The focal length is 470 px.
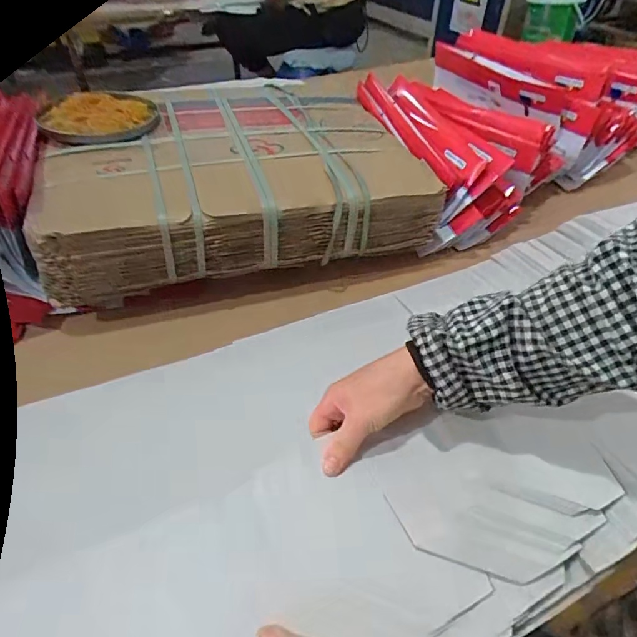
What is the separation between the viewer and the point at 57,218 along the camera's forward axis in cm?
53.0

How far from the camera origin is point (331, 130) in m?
0.71

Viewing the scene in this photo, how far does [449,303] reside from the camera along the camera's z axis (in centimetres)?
64.3

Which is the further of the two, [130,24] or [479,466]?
[130,24]

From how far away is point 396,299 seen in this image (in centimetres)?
62.7

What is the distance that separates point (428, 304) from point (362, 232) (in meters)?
0.13

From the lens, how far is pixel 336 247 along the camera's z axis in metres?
0.62

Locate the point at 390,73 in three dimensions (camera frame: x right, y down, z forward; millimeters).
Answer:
(203, -688, 1307)

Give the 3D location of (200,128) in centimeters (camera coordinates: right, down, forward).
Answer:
(-16.8, -27.0, 66.0)

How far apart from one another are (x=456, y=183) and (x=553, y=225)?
28.1cm

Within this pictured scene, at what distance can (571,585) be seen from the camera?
368 millimetres

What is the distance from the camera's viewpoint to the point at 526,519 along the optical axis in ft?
1.25

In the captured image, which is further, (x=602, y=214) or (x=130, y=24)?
(x=130, y=24)

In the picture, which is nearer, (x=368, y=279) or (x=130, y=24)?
(x=368, y=279)

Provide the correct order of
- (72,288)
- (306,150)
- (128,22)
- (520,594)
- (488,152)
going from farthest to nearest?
(128,22), (488,152), (306,150), (72,288), (520,594)

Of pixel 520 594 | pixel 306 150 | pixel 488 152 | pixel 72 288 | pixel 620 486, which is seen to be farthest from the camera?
pixel 488 152

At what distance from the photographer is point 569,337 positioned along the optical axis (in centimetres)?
35.8

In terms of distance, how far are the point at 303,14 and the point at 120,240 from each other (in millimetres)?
1889

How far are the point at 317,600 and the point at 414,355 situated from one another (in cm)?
20.7

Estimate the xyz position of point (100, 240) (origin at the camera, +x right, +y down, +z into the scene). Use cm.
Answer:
(-23.6, -8.4, 50.4)

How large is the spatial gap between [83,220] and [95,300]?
0.306ft

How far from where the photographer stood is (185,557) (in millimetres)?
391

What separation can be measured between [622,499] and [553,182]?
630 mm
